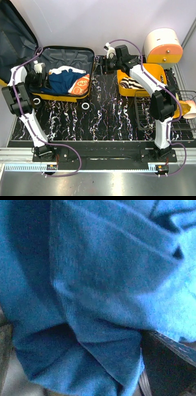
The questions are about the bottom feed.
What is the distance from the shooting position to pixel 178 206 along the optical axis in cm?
8.0

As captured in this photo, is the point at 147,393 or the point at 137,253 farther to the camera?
the point at 147,393

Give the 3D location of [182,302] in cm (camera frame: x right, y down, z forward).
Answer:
(4.8, 0.2, 12.7)

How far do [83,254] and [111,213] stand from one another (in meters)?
0.018

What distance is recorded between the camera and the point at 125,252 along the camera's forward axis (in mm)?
82

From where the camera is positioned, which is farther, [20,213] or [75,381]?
[75,381]

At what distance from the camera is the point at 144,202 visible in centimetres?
7.7

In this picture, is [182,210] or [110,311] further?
[110,311]

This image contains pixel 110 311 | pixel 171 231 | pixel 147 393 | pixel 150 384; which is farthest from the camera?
pixel 147 393

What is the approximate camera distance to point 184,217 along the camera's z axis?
82 mm

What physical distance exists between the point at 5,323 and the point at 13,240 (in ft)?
0.229

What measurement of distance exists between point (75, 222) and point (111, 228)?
13 millimetres

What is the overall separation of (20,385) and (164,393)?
0.092 metres

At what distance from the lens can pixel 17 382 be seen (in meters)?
0.140

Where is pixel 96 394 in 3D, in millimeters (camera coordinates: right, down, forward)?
(-1, 60, 133)

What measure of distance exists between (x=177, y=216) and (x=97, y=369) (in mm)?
96

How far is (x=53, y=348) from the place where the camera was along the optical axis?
13.3 cm

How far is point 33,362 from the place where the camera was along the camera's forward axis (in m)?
0.132

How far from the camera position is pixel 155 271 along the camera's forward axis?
0.083 m

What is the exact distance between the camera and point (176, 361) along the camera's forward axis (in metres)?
0.098

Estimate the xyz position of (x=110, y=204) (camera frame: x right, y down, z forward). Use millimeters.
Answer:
(4, -31, 73)

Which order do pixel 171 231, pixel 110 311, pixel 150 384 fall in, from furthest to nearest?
pixel 150 384 > pixel 110 311 > pixel 171 231
